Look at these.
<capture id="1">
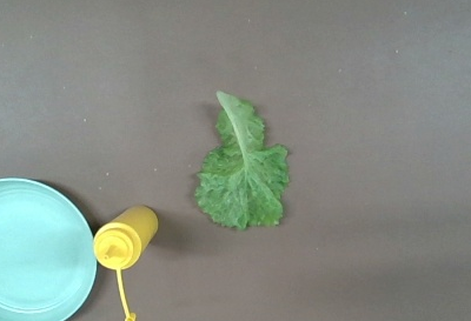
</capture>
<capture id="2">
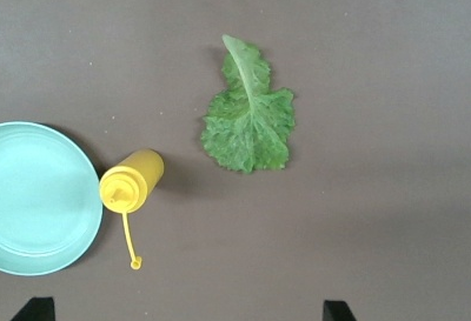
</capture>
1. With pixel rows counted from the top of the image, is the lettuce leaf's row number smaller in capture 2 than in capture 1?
Yes
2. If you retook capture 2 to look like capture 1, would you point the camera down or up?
Up
